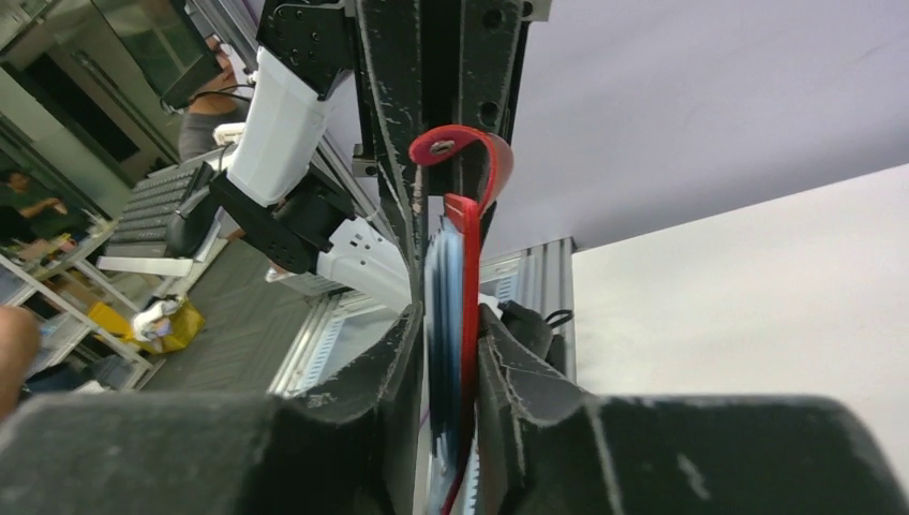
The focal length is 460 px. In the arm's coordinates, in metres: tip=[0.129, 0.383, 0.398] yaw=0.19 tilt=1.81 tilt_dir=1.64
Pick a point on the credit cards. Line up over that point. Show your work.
Credit cards: at (440, 290)
Where the gripper would land: below the picture
Offset right in the picture ≈ 0.010 m
Offset up in the picture ≈ -0.020 m (measured parallel to the ground, though from here the point appears above the landing spot)
Picture right, in the arm's axes = (cos(yaw), sin(yaw)) = (cos(0.19), sin(0.19)) = (0.982, 0.189)
Picture up, in the arm's axes = (-sin(yaw), cos(yaw)) = (-0.189, 0.982)
Move = offset right · picture right + offset up · picture up = 0.010 · (0.982, 0.189) + (-0.020) · (-0.189, 0.982) = (0.014, -0.018) m
Target = tip + move = (0.129, 0.383) + (0.014, -0.018) = (0.143, 0.365) m
Length of the move = √(0.014² + (-0.018)²) = 0.023 m
Already lined up (within 0.02 m)? 0.023 ≥ 0.02, so no
